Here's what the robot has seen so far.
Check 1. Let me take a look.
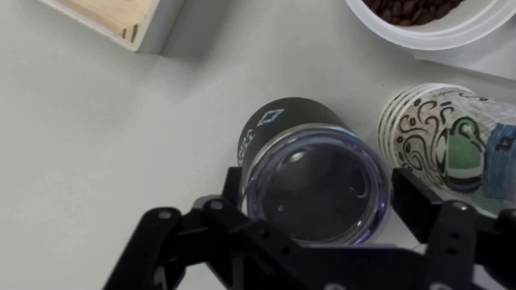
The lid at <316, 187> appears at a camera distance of 18.7cm.
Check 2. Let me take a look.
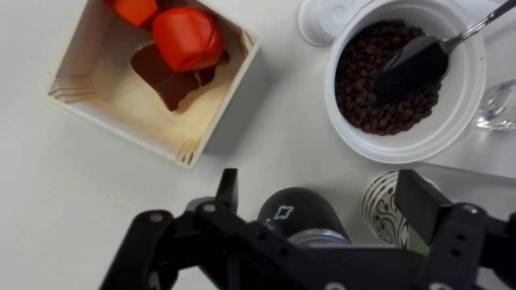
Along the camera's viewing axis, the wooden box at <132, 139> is 25.4cm out.
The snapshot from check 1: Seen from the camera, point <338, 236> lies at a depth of 17.9cm.
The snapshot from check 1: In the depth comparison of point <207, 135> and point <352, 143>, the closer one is point <352, 143>.
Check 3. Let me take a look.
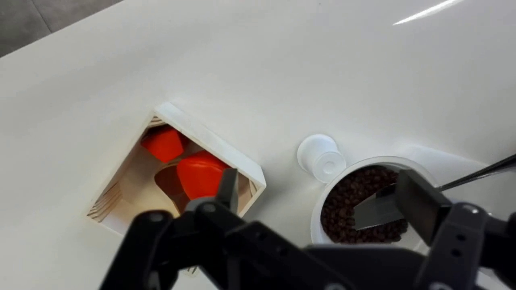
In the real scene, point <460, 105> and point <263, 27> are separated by 25.6cm, point to point.
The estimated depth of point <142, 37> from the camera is 30.9cm.
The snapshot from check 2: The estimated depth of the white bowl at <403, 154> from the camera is 28.9cm.
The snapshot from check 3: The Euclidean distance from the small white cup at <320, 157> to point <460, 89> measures 19.7cm.
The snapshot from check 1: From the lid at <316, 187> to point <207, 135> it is 12.2cm.
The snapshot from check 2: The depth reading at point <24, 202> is 31.9cm.
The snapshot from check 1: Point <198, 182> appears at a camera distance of 28.0cm.
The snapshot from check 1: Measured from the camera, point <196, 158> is 27.3cm away.
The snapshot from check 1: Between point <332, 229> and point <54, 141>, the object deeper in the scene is point <54, 141>.
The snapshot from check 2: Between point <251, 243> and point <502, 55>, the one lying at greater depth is point <502, 55>.
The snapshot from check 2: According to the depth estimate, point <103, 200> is 32.7cm from the camera.
